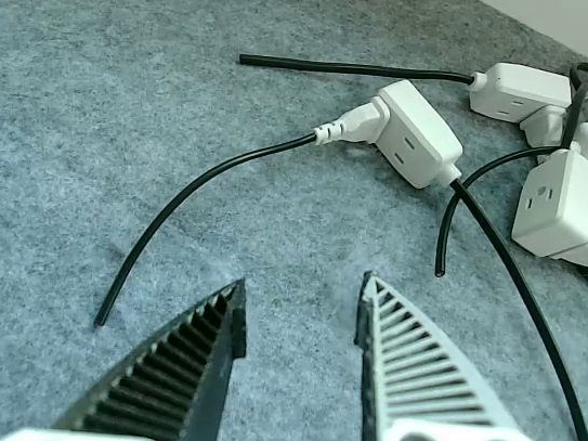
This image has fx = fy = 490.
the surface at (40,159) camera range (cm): 20.5
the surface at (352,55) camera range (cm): 29.3
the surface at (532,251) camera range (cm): 24.4
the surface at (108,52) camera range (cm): 24.7
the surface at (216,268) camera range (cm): 19.9
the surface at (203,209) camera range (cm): 21.2
